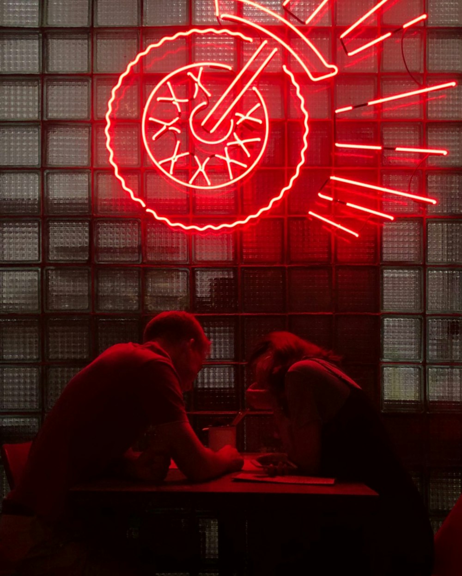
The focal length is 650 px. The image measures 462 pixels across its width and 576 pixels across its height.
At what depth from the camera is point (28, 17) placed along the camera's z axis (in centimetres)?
387

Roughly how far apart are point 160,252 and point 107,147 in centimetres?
66

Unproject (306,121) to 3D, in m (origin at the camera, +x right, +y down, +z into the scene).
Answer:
(0.42, -0.92, 3.60)

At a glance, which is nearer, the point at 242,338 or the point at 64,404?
the point at 64,404

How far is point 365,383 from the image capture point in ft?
12.2

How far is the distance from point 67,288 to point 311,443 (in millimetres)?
1855

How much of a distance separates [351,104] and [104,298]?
1.84 meters

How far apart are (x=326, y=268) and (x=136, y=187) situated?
120 cm

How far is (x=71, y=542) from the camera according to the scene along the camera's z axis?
2260 mm

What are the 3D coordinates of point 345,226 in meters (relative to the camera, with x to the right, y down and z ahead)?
(0.66, -0.36, 3.75)

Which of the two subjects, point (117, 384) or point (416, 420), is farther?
point (416, 420)

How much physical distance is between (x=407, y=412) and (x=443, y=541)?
104cm

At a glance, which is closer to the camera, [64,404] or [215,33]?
[64,404]

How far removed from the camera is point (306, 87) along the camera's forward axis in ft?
12.4

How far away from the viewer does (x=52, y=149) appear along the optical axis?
12.5ft

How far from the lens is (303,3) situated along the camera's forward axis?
389 cm

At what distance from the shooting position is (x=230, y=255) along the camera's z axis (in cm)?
379

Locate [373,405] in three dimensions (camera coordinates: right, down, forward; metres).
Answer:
(0.59, 0.49, 2.69)

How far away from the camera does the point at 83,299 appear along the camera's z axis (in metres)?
3.77

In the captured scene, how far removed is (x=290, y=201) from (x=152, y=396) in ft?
5.84

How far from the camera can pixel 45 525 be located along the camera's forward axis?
2273 mm
